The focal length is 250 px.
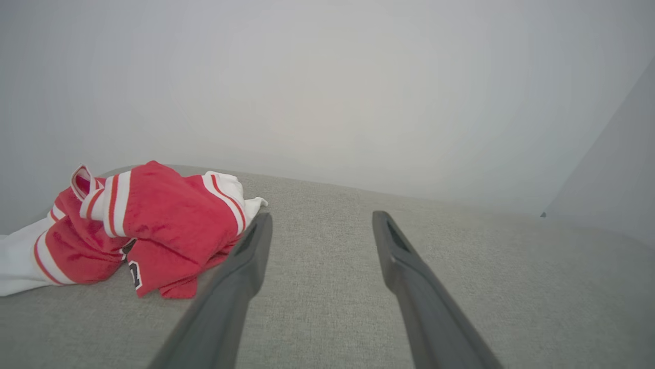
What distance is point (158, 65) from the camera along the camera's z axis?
0.452 meters

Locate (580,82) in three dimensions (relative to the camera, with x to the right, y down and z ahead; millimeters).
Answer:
(527, -198, 494)

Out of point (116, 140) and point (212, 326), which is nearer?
point (212, 326)

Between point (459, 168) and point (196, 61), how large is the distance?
59.3 cm

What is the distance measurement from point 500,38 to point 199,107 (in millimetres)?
584

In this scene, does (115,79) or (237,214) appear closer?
(237,214)

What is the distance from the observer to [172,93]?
478 millimetres

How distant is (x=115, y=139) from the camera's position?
51.9 cm

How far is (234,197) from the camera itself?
0.259 metres

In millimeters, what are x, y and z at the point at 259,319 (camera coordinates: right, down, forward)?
(-56, 121, 214)

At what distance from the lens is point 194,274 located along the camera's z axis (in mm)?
210

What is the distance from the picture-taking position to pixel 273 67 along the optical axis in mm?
461

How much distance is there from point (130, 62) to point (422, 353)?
598 mm

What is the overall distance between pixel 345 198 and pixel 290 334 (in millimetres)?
220

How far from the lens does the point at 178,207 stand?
0.205 metres

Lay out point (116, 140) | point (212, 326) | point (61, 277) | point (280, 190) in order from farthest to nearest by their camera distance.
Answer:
point (116, 140) > point (280, 190) > point (61, 277) > point (212, 326)

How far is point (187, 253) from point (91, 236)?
101 millimetres

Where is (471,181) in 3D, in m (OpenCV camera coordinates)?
(0.352, 0.008, 0.601)

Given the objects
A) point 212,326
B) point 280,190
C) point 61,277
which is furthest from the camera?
point 280,190

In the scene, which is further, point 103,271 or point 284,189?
point 284,189

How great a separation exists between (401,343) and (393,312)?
27 mm

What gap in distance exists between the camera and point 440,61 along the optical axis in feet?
1.531

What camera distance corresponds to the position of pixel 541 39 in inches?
17.85
